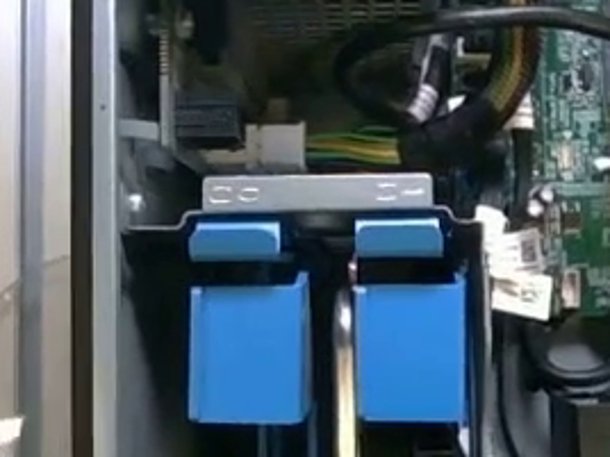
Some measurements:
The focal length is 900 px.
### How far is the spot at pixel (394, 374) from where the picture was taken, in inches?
Approx. 6.7 in

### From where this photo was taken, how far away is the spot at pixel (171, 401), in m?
Approx. 0.213 m

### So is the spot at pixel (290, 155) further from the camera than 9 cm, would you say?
Yes

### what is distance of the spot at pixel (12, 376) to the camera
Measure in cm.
Approx. 33.9 cm

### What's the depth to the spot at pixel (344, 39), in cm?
Approx. 25.7 cm

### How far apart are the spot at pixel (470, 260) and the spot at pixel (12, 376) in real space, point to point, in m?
Approx. 0.222 m

